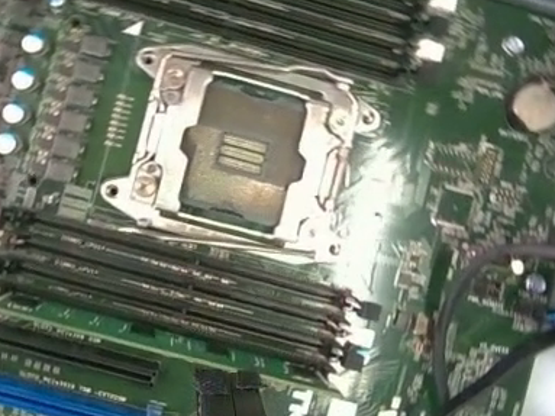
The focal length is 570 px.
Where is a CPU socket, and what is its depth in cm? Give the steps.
Position in the image: (241, 157)
Endpoints: (141, 134), (347, 170)
Size in pixels = √((347 - 141)² + (170 - 134)²) = 209 px
Real size ≈ 8.5 cm
Depth = focal length × real size / size in pixels = 570 × 8.5 / 209 = 23.2 cm
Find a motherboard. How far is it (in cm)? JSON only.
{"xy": [177, 144], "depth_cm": 22.6}
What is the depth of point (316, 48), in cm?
23.2
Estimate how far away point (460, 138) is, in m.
0.238
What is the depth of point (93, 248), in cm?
23.1
